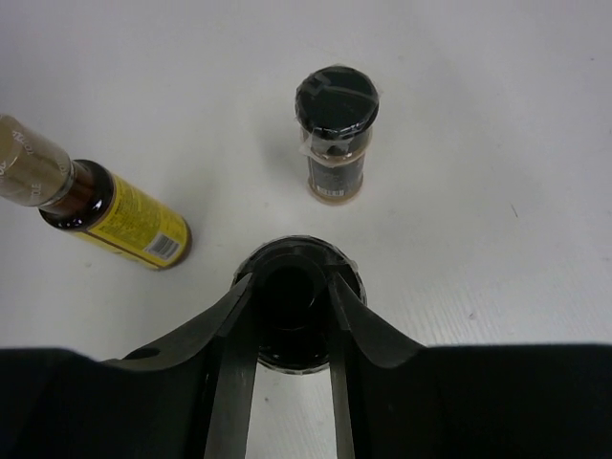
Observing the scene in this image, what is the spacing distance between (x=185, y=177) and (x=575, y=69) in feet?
1.032

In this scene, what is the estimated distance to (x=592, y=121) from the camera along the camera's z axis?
0.917 feet

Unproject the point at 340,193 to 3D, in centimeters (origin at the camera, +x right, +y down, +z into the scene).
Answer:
(2.3, -2.7, 26.1)

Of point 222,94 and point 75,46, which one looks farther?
point 75,46

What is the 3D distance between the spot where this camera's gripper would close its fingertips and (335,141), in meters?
0.075

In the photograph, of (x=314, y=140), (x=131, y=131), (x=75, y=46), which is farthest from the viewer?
(x=75, y=46)

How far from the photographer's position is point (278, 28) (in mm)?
322

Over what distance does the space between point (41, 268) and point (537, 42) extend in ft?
1.392

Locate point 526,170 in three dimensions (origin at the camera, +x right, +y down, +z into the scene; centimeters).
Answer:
(15.9, -4.5, 27.3)

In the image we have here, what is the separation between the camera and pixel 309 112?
0.183m

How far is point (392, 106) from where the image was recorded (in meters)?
0.295

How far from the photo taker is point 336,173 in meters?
0.226

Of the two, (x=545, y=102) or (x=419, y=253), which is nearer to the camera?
(x=419, y=253)

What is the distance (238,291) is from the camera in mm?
122

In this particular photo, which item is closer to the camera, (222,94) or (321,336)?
(321,336)

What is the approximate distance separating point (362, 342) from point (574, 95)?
0.310 metres

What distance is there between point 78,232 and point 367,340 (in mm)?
158

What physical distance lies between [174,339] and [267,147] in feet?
0.745

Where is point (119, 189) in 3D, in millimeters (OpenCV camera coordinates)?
(-94, -21, 187)

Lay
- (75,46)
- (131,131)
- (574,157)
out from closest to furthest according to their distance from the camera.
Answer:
(574,157), (131,131), (75,46)

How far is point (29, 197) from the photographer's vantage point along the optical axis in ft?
0.477

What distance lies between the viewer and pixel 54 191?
152 millimetres

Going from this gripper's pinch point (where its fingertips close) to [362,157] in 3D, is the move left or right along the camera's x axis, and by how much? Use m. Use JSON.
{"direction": "right", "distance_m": 0.038}

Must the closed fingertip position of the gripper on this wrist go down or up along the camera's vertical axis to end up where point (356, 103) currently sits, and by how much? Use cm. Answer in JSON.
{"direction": "up", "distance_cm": 8.1}

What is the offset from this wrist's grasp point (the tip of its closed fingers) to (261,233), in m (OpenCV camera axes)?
(-0.028, -0.018, 0.126)

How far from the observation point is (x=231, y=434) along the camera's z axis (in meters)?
0.084

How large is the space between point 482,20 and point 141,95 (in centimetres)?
29.0
